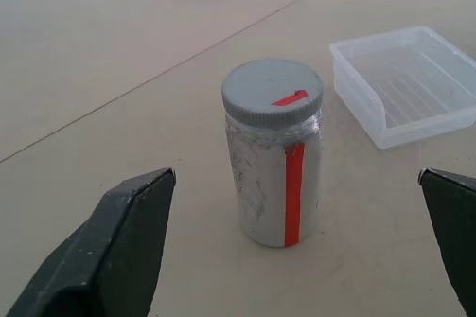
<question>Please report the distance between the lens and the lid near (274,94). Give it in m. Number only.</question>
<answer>0.174</answer>
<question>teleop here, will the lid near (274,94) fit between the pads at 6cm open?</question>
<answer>yep</answer>
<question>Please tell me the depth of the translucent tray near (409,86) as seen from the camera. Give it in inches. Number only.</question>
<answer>13.4</answer>
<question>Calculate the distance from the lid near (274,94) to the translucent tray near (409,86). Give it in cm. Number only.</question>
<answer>21.3</answer>
